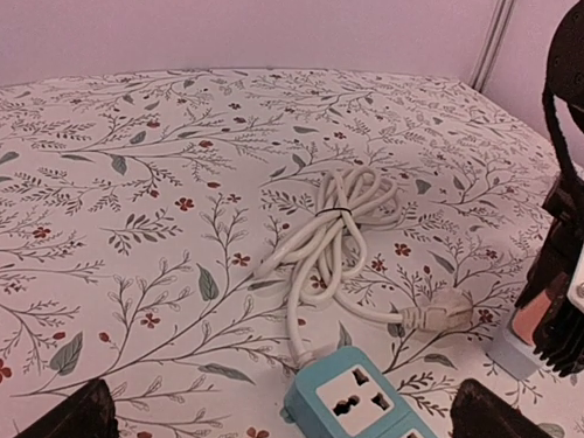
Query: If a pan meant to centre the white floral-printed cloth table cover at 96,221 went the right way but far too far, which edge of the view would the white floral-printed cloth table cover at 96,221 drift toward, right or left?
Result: right
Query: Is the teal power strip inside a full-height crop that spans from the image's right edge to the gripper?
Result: yes
